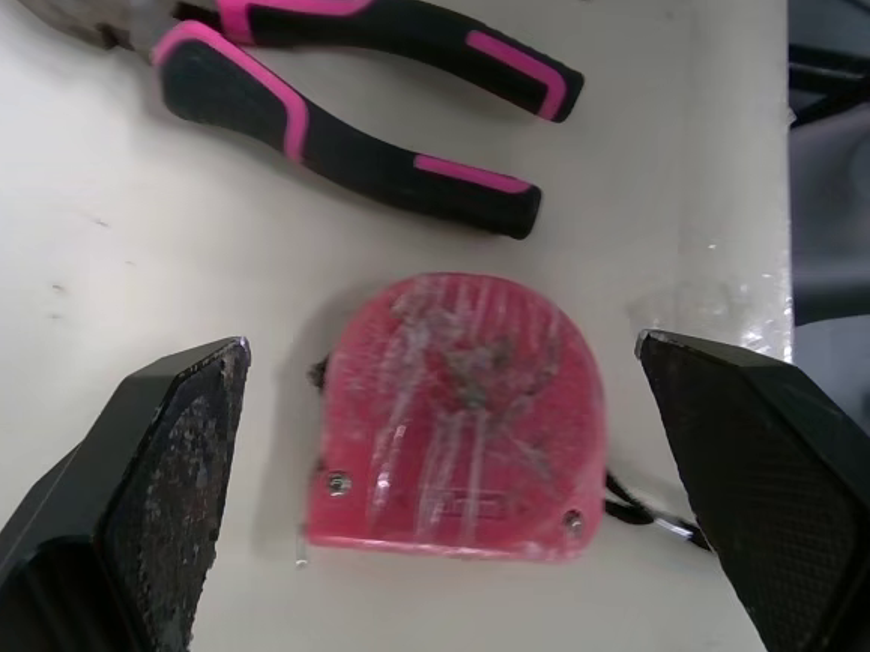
> How wide does the hand have to open to take the red blocky tape measure?
The estimated width of the red blocky tape measure is 5.3 centimetres.
> Quick one: depth of the red blocky tape measure?
The picture puts the red blocky tape measure at a depth of 10.9 centimetres.
